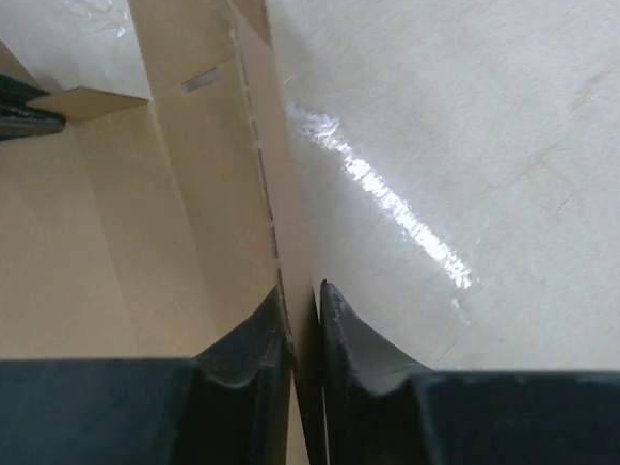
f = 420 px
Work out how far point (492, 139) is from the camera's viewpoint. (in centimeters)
21.9 centimeters
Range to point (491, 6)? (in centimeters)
21.0 centimeters
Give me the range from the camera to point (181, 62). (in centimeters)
17.8 centimeters
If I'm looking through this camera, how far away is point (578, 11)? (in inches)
8.3 inches
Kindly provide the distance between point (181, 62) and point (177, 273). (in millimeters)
103 millimeters
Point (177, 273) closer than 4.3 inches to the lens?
nope
